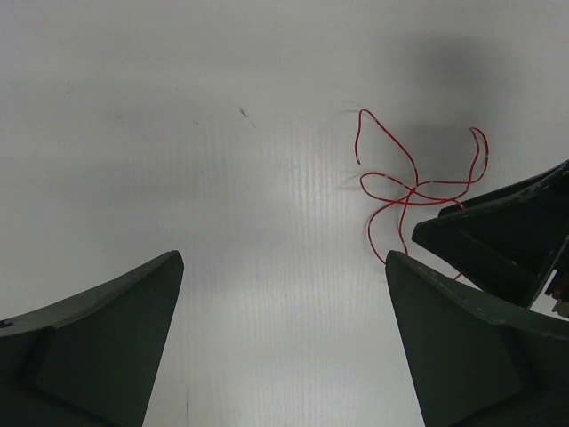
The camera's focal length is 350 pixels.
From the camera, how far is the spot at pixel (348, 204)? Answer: 26.3 centimeters
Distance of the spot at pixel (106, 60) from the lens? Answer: 22.7 centimeters
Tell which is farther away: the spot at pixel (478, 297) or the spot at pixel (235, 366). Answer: the spot at pixel (235, 366)
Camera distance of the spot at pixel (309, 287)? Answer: 27.1 centimeters
